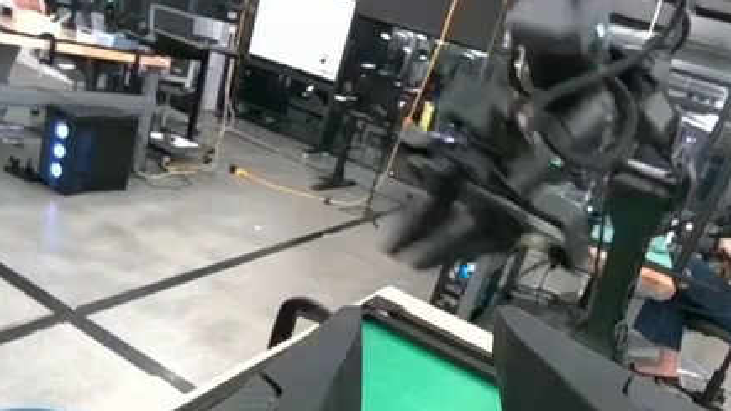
The distance from the camera to the surface at (689, 388) is 236 centimeters.
The surface at (209, 376) appears at a camera distance of 191 centimeters.
From where the picture was taken, the surface at (147, 346) is about 197 centimeters away.
The depth at the surface at (19, 260) is 226 centimeters.
The distance from the camera to the surface at (51, 173) is 299 centimeters.
